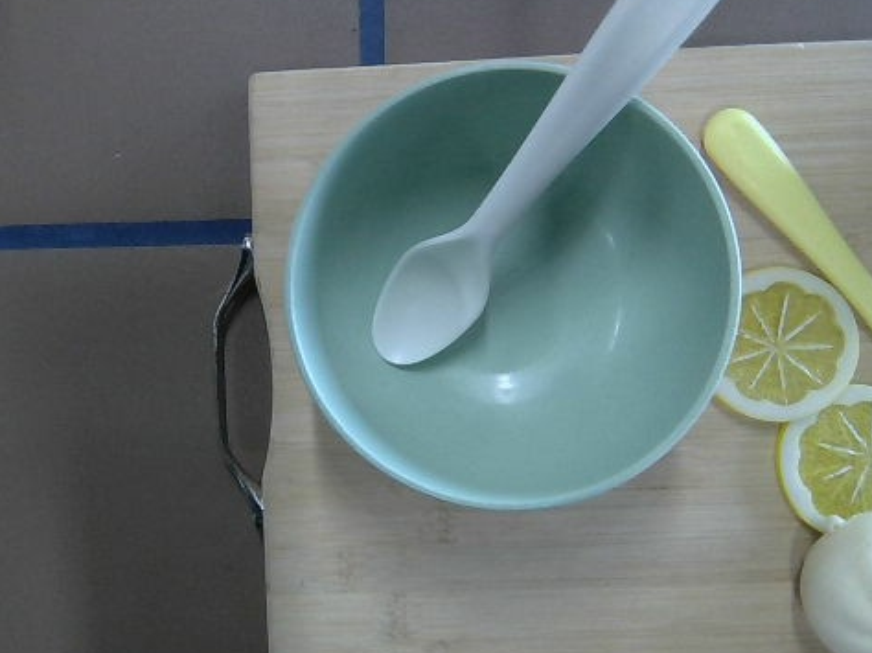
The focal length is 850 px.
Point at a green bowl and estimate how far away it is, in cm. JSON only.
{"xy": [591, 363], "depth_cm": 29.6}
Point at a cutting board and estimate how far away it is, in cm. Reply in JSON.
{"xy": [665, 574], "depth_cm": 32.7}
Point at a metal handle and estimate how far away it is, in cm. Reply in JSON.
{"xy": [243, 286], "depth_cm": 34.8}
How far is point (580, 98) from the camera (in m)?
0.246
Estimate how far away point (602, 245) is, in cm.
29.5
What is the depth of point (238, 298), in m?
0.349
